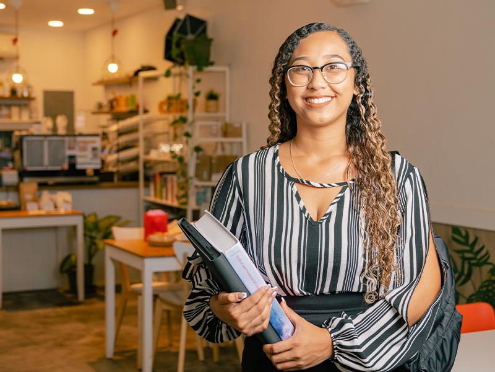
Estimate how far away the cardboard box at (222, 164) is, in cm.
539.5
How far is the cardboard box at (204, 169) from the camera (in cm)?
543.8
